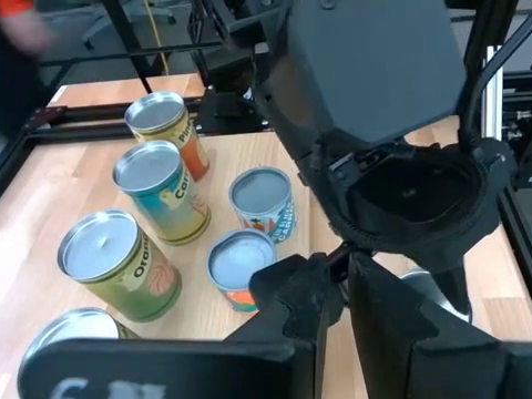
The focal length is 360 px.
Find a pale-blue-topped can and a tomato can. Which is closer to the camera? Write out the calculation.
Pale-blue-topped can: pixel (261, 188), depth ~ 37.5 cm
Tomato can: pixel (244, 253), depth ~ 33.2 cm
Compare the depths: 33.2 < 37.5
Answer: tomato can
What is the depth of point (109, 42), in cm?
260.1
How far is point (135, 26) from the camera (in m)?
2.469
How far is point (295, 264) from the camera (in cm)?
22.3
